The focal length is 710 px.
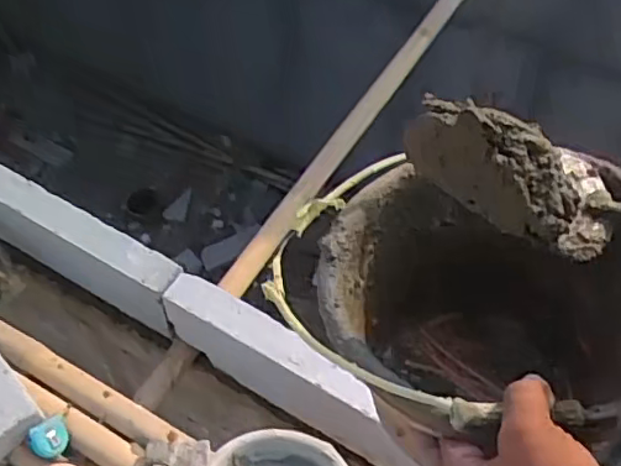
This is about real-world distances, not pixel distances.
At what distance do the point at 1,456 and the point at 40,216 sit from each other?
46.1 centimetres

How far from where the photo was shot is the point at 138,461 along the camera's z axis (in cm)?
128.3

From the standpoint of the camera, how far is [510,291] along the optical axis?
2.231 feet

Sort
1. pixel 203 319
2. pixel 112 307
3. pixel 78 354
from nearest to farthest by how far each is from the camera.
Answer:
1. pixel 203 319
2. pixel 112 307
3. pixel 78 354

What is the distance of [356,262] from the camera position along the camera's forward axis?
1.833ft

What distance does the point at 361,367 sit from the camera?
45.9cm

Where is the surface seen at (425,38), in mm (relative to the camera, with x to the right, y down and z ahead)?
(359, -605, 2224)

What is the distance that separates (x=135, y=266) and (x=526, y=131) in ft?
3.641

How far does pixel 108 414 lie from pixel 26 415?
14.2cm

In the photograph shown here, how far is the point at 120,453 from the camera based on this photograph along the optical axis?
4.291 feet

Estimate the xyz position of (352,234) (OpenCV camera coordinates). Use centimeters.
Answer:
(3.2, 0.1, 53.6)

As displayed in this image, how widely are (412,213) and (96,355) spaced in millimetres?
1538

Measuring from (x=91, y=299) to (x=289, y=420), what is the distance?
0.536 metres

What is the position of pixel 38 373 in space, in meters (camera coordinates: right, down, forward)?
(-0.531, 0.275, 1.404)

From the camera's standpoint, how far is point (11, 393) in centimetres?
131.1

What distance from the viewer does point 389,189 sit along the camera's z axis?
56.6 cm

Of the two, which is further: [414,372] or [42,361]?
[42,361]

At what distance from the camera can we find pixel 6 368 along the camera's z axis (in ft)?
4.399

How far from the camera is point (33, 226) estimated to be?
147.8 centimetres

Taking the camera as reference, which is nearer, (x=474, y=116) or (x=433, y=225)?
(x=474, y=116)

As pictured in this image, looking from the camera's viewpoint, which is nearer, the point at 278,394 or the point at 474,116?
the point at 474,116

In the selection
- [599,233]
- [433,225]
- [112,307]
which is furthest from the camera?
[112,307]

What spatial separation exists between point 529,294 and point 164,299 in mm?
856
